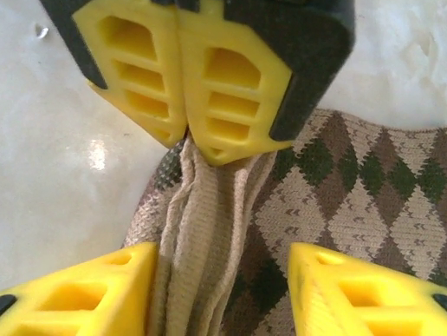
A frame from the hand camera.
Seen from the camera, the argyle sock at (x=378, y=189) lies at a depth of 12.6 centimetres.
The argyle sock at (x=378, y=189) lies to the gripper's right.
